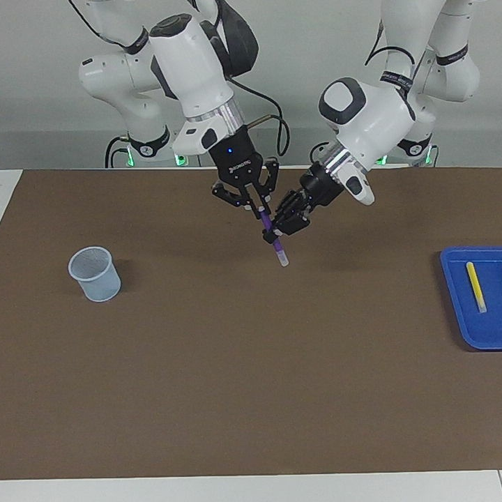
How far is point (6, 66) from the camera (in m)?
1.602
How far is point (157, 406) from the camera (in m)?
0.855
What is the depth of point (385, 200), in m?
1.183
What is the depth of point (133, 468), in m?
0.786
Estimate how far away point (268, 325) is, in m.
0.961
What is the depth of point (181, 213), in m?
1.141
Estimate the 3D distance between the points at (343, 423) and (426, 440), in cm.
16.0
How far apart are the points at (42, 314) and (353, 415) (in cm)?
71.7
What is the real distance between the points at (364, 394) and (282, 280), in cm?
31.9
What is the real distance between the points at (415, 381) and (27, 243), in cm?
98.3
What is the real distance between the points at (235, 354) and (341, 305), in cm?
26.8
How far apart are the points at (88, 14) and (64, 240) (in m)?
0.536
